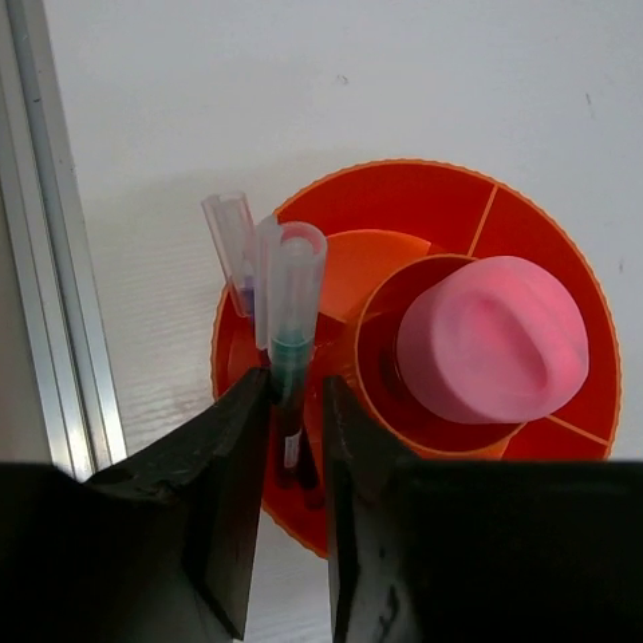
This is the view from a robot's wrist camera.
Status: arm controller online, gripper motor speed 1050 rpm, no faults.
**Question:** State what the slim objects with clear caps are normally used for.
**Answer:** Writing or drawing

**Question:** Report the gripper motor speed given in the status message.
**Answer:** 1050 rpm

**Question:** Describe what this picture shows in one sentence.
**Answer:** A dark two-fingered gripper is positioned around a clear-capped pen in a round, divided orange-red container that also holds a pink stubby object, on a whitish surface.

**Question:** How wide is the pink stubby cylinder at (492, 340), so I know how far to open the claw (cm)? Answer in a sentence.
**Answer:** My estimate is 4.7 centimeters.

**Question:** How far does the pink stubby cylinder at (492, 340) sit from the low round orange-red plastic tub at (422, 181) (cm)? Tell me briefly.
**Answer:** About 10.3 centimeters.

